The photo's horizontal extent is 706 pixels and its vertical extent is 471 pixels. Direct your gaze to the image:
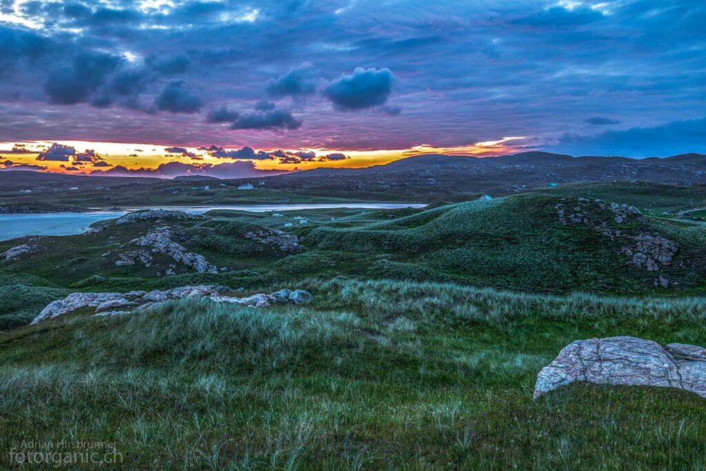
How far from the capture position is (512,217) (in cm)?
4894

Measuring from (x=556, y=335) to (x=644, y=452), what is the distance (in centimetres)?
1370

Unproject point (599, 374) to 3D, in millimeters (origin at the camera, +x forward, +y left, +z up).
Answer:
(8086, -5250, -2966)

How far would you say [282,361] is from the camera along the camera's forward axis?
34.6 ft

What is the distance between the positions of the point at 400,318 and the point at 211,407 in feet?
38.5

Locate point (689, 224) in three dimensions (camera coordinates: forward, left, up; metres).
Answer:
(50.19, -44.53, 1.46)

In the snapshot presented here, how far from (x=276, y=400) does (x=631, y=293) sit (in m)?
32.5

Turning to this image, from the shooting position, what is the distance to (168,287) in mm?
32688

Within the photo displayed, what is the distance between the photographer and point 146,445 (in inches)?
195

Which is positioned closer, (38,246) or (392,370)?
(392,370)

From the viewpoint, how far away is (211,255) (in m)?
45.1

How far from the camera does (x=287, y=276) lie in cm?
3466

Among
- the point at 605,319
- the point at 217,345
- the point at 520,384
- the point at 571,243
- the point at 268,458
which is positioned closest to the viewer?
the point at 268,458

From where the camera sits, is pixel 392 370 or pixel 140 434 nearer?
pixel 140 434

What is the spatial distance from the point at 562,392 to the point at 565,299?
16.7m

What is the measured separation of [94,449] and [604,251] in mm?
43338

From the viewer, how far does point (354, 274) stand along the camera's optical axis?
3569 cm

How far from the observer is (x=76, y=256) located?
43156 mm

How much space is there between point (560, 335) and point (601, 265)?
76.2 ft

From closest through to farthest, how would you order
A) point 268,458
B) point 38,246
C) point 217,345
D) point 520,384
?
point 268,458, point 520,384, point 217,345, point 38,246

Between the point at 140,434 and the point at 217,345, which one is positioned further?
the point at 217,345

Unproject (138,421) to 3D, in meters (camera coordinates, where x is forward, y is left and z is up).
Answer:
(5.70, 3.21, -2.79)

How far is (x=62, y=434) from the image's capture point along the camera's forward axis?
5469mm
